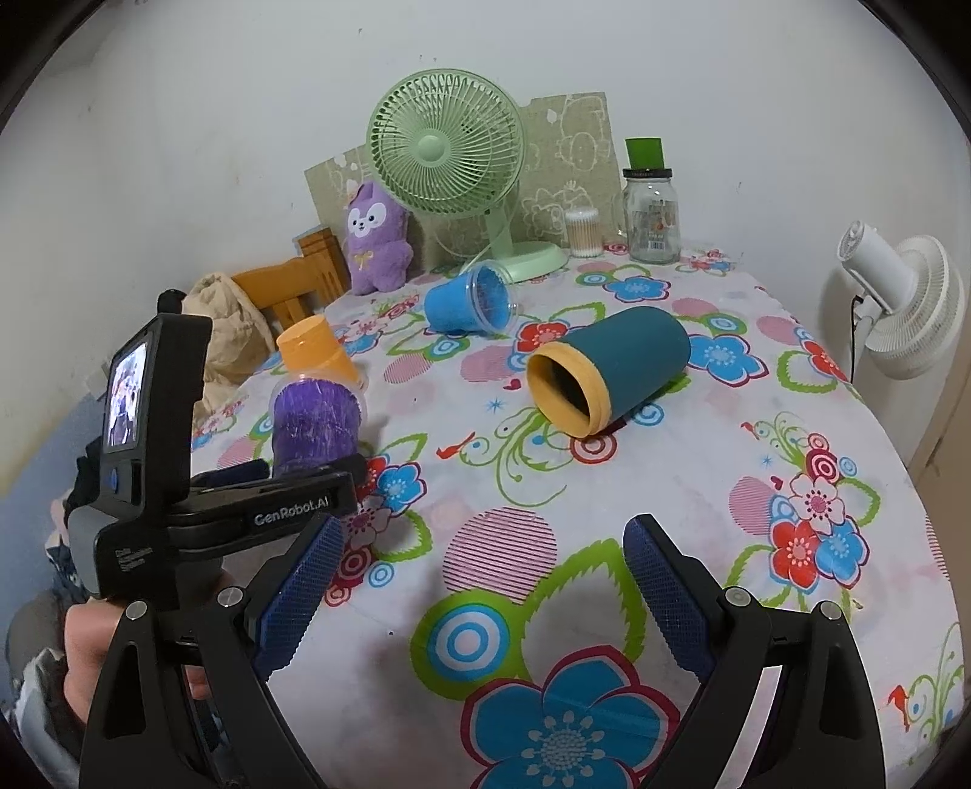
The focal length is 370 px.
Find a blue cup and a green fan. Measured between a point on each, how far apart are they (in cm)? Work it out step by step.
Blue cup: pixel (477, 302), depth ≈ 34.2 cm
Green fan: pixel (446, 141), depth ≈ 35.5 cm
Difference across the image ≈ 22.2 cm
Depth difference = 35.5 - 34.2 = 1.3 cm
Straight-line distance = √(difference across the image² + depth difference²) = √(22.2² + 1.3²) = 22.2 cm
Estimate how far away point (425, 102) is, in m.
0.340
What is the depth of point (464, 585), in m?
0.170
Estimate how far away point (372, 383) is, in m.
0.357
